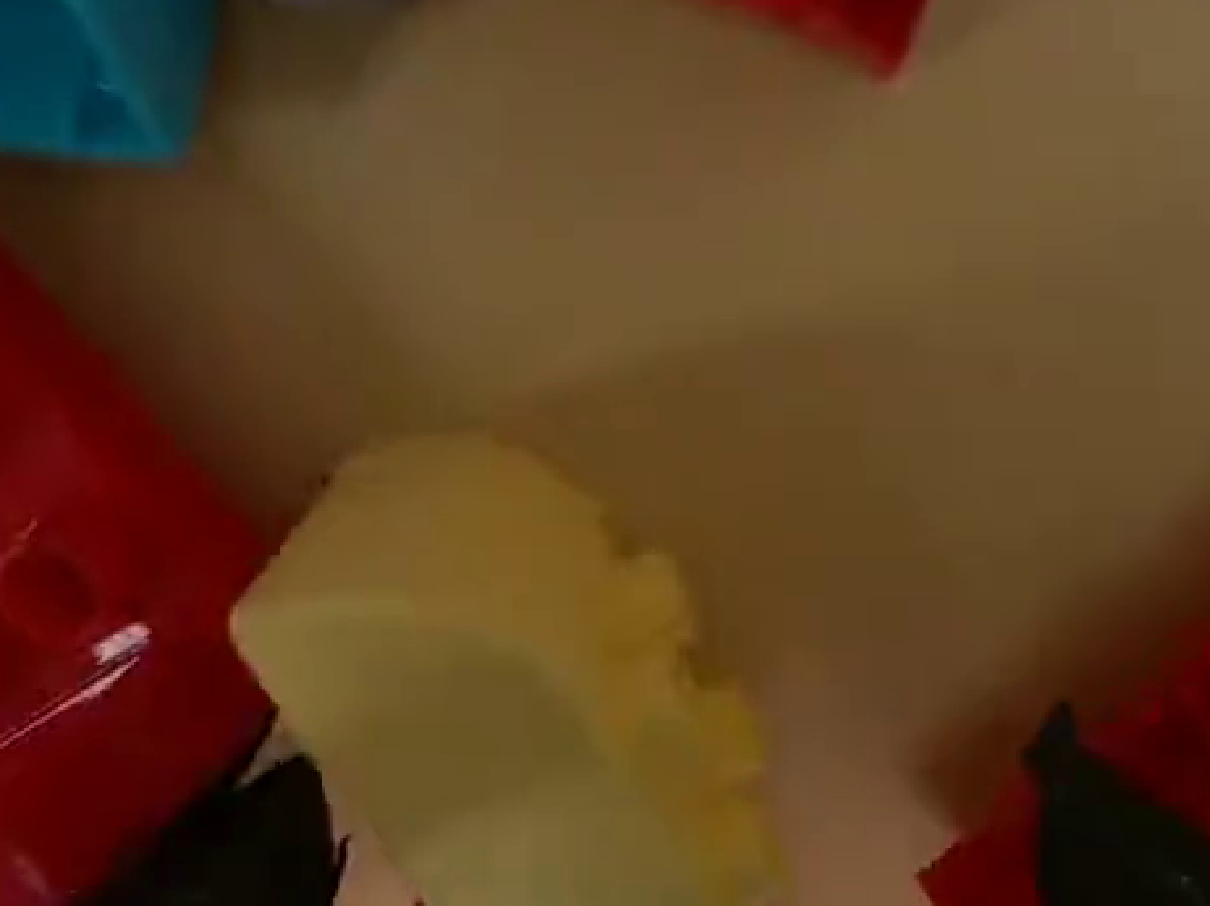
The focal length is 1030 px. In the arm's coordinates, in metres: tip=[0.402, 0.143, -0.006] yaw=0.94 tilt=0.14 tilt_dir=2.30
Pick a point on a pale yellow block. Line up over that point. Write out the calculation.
Pale yellow block: at (451, 632)
Going straight down, the gripper lands at: (685, 810)
Gap right in the image ≈ -0.016 m
Gap up in the image ≈ 0.028 m
Image right, in the arm's axes = (cos(yaw), sin(yaw)) = (cos(0.94), sin(0.94)) = (0.590, 0.808)
Image up, in the arm's axes = (-sin(yaw), cos(yaw)) = (-0.808, 0.590)
Move = gap right × image right + gap up × image up = -0.016 × (0.590, 0.808) + 0.028 × (-0.808, 0.590) = (-0.032, 0.004) m
Target = tip + move = (0.402, 0.143) + (-0.032, 0.004) = (0.370, 0.147) m
Distance to move = √((-0.032)² + 0.004²) = 0.032 m
Lined up before moving (within 0.02 m)? 0.032 ≥ 0.02, so no
